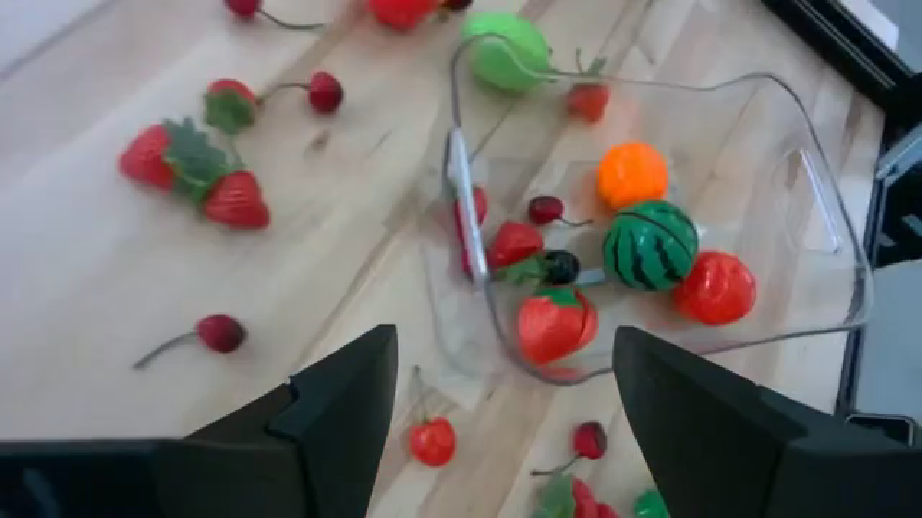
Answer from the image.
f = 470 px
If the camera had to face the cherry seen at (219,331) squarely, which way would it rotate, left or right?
left
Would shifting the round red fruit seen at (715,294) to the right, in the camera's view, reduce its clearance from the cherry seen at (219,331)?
no
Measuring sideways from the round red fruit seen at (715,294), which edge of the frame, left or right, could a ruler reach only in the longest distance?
left
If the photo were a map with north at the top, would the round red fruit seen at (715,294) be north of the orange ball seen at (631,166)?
no
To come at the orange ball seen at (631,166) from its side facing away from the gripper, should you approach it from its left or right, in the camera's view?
right
